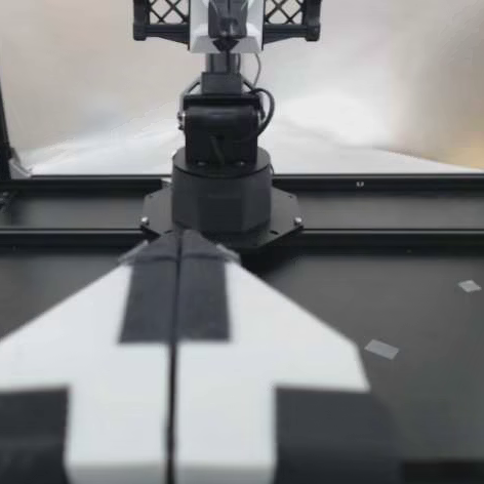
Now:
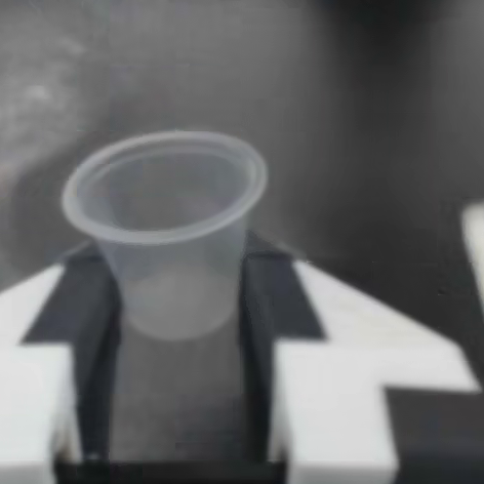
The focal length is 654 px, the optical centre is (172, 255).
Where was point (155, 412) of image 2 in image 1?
out of view
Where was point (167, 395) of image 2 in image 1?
out of view
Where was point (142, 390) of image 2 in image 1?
out of view
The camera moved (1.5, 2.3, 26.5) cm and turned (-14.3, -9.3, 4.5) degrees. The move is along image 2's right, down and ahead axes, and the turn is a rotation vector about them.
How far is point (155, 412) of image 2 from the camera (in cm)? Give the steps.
In image 1: out of view, so can't triangulate
Estimated depth ≈ 22.2 cm
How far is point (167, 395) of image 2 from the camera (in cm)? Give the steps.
In image 1: out of view, so can't triangulate
Estimated depth ≈ 22.6 cm
